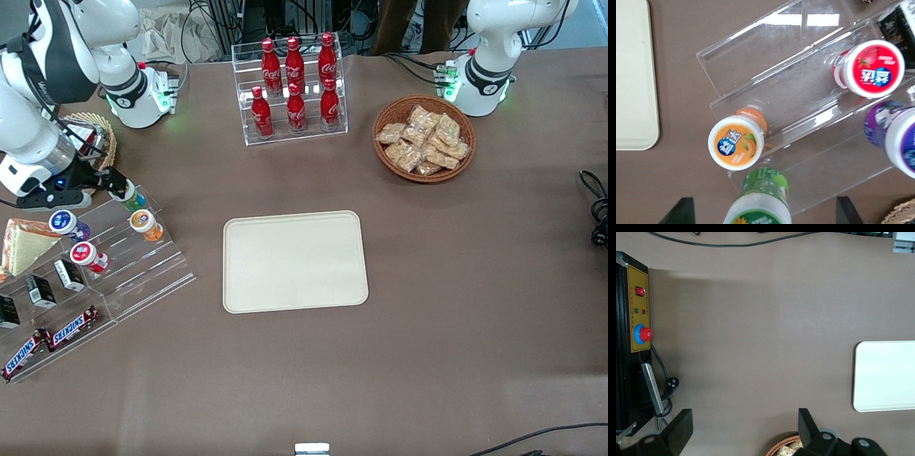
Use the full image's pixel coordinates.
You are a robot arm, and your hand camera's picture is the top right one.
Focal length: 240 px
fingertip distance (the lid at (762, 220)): 0.042 m.
